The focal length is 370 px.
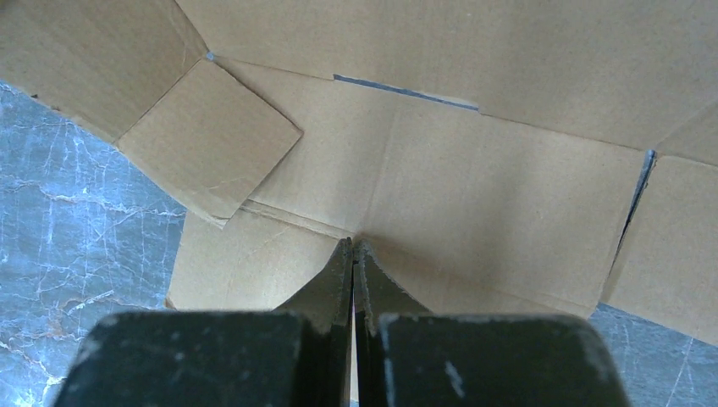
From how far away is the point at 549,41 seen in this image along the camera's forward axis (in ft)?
0.348

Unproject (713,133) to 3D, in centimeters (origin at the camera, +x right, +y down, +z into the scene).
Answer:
(11.1, -2.2, 11.4)

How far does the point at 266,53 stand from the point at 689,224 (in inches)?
6.80

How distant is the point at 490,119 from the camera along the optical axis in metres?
0.142

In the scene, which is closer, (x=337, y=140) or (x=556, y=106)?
(x=556, y=106)

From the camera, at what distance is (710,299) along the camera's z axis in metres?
0.123

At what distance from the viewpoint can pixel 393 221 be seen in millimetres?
151

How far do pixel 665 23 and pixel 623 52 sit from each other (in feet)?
0.039

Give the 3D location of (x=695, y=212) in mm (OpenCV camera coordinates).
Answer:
(117, 3, 125)

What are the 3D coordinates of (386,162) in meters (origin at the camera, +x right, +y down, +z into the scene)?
(0.012, -0.018, 0.152)

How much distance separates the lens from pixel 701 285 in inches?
4.88

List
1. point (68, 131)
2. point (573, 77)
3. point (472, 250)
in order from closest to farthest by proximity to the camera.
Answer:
1. point (573, 77)
2. point (472, 250)
3. point (68, 131)

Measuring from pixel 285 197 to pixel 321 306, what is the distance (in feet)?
0.294

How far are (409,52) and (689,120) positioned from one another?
3.56 inches

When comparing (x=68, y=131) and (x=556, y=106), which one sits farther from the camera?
(x=68, y=131)

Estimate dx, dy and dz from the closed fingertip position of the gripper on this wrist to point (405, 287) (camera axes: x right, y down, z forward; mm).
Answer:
(22, 17, 0)

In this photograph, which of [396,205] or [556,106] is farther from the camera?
[396,205]

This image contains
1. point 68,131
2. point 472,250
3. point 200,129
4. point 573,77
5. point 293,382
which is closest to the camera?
point 293,382

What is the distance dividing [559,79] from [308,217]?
10.7 cm

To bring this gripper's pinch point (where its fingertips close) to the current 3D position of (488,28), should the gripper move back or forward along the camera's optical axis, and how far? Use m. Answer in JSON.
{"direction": "back", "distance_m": 0.040}

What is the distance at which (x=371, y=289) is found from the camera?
0.300 ft

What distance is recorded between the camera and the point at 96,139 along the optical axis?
7.65 inches

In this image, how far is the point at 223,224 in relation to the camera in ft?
0.532

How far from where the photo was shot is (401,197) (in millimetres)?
150

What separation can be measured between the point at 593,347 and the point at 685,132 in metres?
0.125

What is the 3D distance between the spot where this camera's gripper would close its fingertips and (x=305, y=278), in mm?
29

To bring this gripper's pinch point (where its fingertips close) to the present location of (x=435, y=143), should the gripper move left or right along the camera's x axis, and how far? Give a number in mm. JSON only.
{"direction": "right", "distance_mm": 33}
